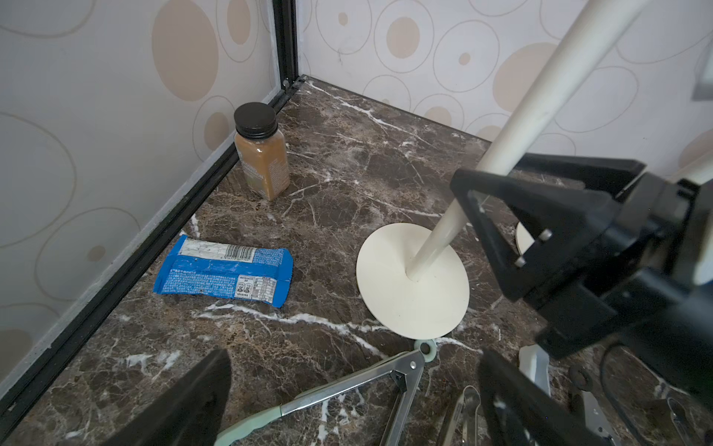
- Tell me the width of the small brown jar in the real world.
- Approximately 0.052 metres.
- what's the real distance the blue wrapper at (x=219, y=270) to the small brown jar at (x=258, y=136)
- Approximately 0.138 metres.
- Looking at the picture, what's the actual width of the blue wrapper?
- Approximately 0.054 metres.
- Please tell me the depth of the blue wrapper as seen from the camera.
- Approximately 0.266 metres.
